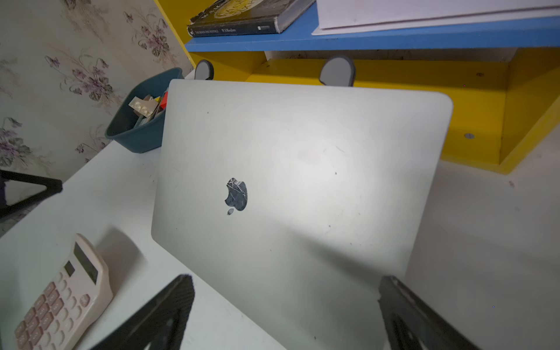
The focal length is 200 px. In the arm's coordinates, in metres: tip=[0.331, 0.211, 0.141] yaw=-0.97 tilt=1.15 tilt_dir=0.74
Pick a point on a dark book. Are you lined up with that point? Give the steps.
Dark book: at (232, 17)
Going straight down, the gripper lands at: (312, 307)
Offset right in the image: about -0.078 m
Offset up in the image: about 0.352 m
Image right, in the arm's axes = (cos(yaw), sin(yaw)) = (cos(-0.97), sin(-0.97)) = (0.565, -0.825)
Image up, in the arm's axes = (-sin(yaw), cos(yaw)) = (0.825, 0.565)
Move = offset right * image right + offset up * image up = -0.078 * (0.565, -0.825) + 0.352 * (0.825, 0.565) = (0.246, 0.263) m
Goal = tip + move = (0.331, 0.211) + (0.246, 0.263) = (0.577, 0.474) m
Distance to move = sqrt(0.246^2 + 0.263^2) = 0.360 m
Lined up (within 0.02 m)? 0.360 >= 0.02, so no
